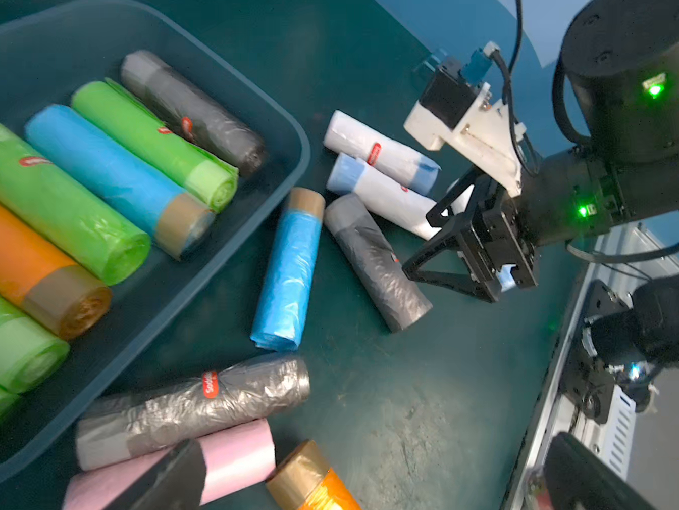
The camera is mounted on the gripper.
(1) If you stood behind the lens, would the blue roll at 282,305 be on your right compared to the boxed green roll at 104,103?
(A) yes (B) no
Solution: (A) yes
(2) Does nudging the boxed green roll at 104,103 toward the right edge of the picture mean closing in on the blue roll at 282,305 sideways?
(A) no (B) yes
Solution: (B) yes
